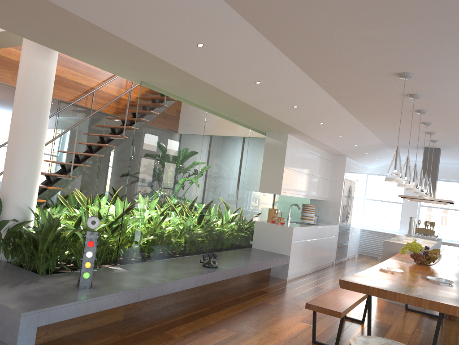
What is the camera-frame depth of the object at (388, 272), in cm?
371.5
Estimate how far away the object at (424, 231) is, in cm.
795.0
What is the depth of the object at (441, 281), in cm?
356.3
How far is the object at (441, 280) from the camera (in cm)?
356.3
